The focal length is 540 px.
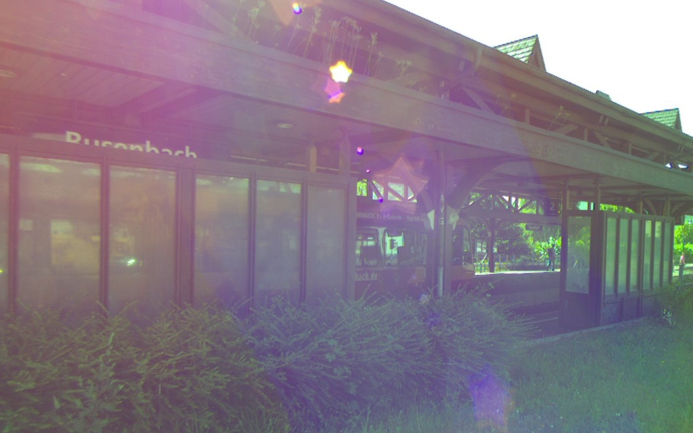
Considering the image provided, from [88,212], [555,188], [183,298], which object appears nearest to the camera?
[88,212]

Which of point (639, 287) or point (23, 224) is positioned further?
point (639, 287)

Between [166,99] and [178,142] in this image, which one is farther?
[178,142]

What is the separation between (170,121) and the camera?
6.54m

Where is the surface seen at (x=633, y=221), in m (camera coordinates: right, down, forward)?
(5.96, 0.09, 10.73)

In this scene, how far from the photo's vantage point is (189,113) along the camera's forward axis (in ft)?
19.8

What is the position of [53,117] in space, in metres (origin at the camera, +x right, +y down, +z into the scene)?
(-2.74, -0.89, 5.50)

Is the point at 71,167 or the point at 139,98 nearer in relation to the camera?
the point at 71,167

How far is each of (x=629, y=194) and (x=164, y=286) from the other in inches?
504

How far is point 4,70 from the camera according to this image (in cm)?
446

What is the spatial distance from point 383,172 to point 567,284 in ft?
14.1

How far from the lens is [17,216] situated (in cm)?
416

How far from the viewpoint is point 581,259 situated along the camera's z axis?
10.3 m

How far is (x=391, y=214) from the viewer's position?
740 inches

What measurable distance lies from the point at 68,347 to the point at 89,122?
19.9 feet

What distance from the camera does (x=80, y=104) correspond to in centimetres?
597

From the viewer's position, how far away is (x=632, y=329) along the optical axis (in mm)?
8598

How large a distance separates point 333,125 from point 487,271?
27.0 m

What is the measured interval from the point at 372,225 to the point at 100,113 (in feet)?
41.5

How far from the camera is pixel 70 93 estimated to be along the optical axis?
17.8 ft

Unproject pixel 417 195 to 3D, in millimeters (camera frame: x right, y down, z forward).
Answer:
(1180, -319, 8905)

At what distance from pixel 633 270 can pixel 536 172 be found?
10.1 ft

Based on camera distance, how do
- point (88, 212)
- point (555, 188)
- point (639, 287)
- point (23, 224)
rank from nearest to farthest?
point (23, 224), point (88, 212), point (639, 287), point (555, 188)
